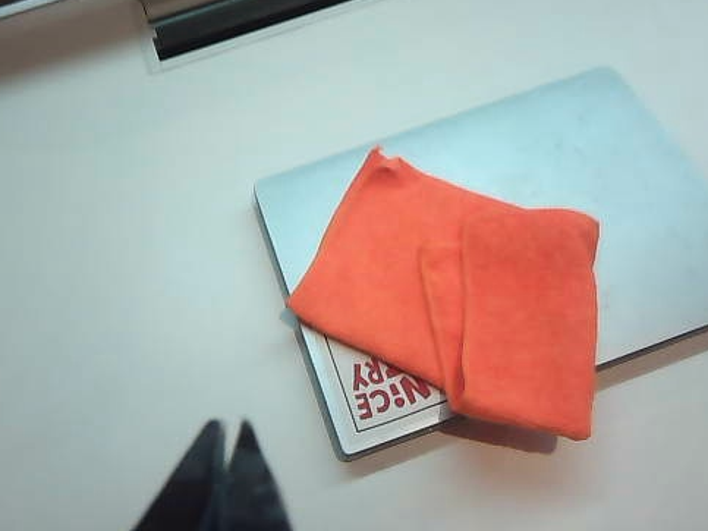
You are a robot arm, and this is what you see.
**5 inches: is the orange rag wider than that? Answer yes or no.**
Yes.

**So how far away from us is the orange rag in this picture? Answer in a sentence.**
That's 18.3 inches.

